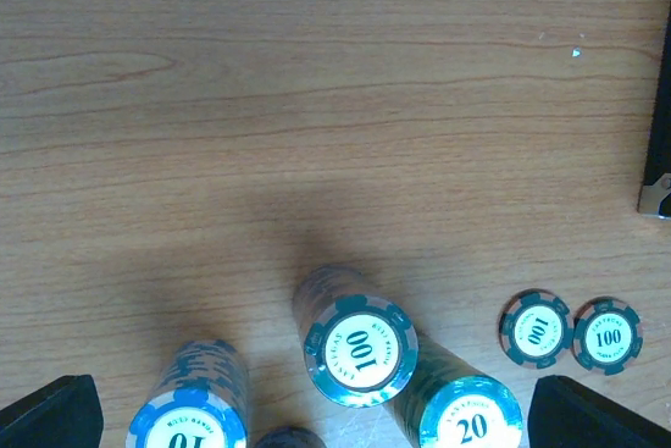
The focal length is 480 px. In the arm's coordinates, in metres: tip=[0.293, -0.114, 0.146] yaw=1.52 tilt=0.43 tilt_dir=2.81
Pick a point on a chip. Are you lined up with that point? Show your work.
Chip: pixel (537, 325)
Going straight down, the gripper lands at: (280, 299)
Gap right in the image ≈ 0.131 m
Gap up in the image ≈ -0.015 m
Image right, in the arm's axes = (cos(yaw), sin(yaw)) = (cos(1.52), sin(1.52)) = (0.051, 0.999)
Image up, in the arm's axes = (-sin(yaw), cos(yaw)) = (-0.999, 0.051)
Move = gap right × image right + gap up × image up = 0.131 × (0.051, 0.999) + (-0.015) × (-0.999, 0.051) = (0.022, 0.130) m
Goal = tip + move = (0.293, -0.114) + (0.022, 0.130) = (0.315, 0.016) m
Length of the move = √(0.022² + 0.130²) = 0.132 m
Lined up (within 0.02 m)? 0.132 ≥ 0.02, so no
